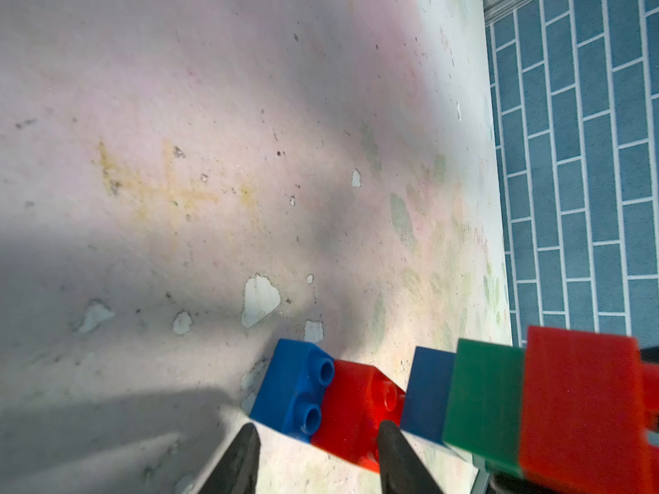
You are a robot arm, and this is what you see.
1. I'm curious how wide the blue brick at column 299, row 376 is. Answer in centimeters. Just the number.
2.3
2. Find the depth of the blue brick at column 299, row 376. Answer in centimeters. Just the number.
10.0
